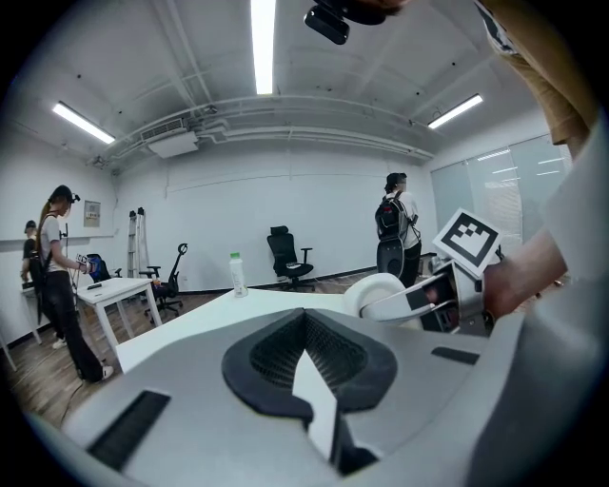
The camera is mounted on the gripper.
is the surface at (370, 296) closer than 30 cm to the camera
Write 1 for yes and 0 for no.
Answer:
1
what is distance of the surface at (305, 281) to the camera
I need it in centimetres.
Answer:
About 275.1 cm from the camera.
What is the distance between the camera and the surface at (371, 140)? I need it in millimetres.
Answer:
The depth is 2433 mm.
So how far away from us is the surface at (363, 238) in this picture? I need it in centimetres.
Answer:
About 299.3 cm from the camera.
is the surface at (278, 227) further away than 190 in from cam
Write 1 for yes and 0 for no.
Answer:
0
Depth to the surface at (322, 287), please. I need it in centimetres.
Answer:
I'd say 244.4 cm.
